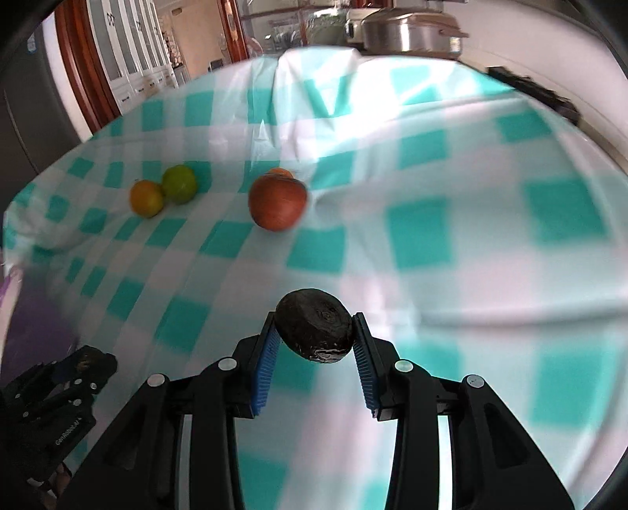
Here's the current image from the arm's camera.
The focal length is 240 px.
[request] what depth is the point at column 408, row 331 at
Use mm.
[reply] around 172 mm
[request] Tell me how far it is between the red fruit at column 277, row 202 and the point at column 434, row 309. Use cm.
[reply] around 17.2 cm
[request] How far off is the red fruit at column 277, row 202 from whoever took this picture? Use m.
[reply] around 0.234 m
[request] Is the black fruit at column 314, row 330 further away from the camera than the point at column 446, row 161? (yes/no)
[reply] no
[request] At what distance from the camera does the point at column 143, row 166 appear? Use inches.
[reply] around 13.5 in
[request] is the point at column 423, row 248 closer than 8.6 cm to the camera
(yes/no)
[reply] no
